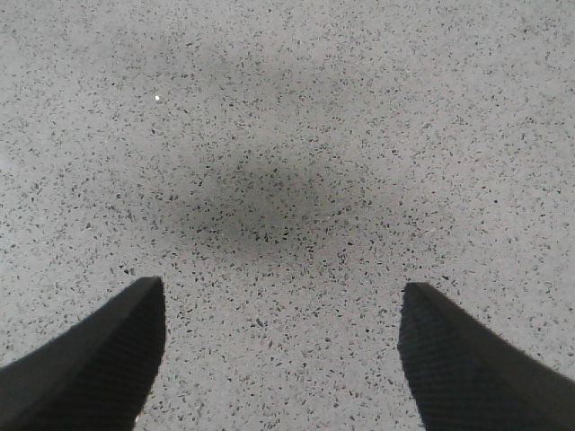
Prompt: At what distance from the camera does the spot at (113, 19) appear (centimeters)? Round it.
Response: about 32 cm

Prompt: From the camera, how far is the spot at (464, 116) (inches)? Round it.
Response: about 12 in

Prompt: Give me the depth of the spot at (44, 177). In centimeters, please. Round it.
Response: about 28 cm

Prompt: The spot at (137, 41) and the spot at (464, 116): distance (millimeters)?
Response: about 230 mm

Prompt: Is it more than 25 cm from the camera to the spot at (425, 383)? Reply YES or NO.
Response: NO

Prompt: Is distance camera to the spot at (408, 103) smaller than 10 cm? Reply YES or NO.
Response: NO

